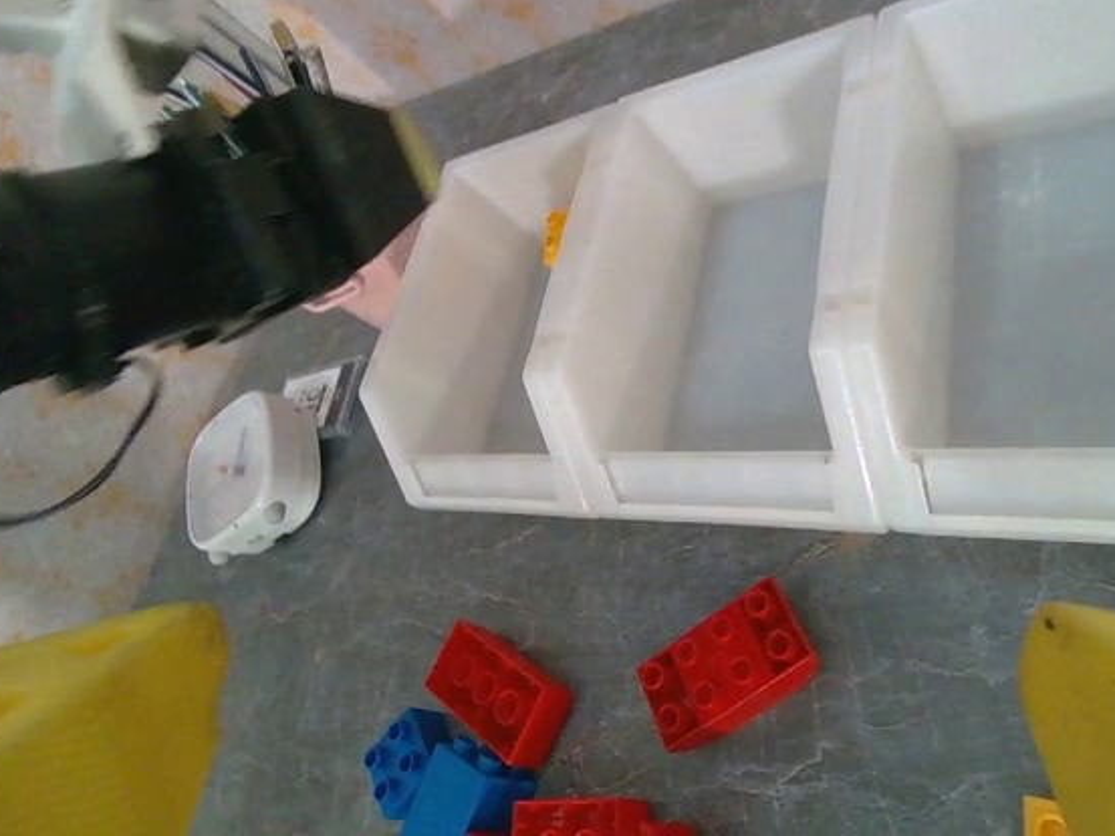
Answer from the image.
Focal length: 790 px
**Leaving out the nearer of the red brick seen at <726, 663> and the small white gadget seen at <253, 474> to the camera, is the small white gadget seen at <253, 474> the one left?**
yes

**Counting pixel columns from the left edge, does the small white gadget seen at <253, 474> sit in a higher-numbered column than the red brick seen at <726, 663>?**
no

**If a divider were set up midway between the red brick seen at <726, 663> and the small white gadget seen at <253, 474>, which compartment would the red brick seen at <726, 663> end up in, from the camera's view: left or right?**
right

